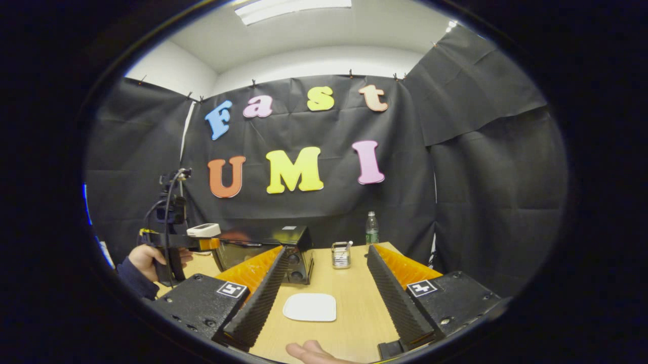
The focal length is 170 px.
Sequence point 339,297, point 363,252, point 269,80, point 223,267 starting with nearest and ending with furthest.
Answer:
1. point 339,297
2. point 223,267
3. point 363,252
4. point 269,80

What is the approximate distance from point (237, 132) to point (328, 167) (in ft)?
2.378

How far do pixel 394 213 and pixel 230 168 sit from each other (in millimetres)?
1112

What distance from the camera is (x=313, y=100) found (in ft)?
3.378

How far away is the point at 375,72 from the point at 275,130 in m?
1.094

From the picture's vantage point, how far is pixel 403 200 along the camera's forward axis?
0.908 m

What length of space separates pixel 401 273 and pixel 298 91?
4.319 ft

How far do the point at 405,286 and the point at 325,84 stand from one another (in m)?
1.359

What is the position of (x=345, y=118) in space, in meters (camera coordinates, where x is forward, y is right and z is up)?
(1.003, 0.136, 0.509)

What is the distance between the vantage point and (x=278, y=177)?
964 millimetres

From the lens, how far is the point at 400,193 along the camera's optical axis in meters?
0.926

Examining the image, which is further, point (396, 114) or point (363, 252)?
point (396, 114)

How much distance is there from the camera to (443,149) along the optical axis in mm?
754

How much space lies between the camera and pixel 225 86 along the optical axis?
42.33 inches

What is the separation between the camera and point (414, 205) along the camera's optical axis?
2.909ft

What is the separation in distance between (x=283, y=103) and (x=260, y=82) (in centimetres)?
43.6

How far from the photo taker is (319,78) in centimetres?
103.7

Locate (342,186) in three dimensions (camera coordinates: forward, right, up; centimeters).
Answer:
(94.6, 10.3, -0.5)

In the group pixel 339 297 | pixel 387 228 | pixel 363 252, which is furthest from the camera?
pixel 387 228

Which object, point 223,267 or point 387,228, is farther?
point 387,228

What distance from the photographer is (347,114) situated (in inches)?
39.52

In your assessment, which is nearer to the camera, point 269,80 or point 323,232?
point 323,232

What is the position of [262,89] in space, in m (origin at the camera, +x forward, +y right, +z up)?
(1.030, -0.508, 0.885)
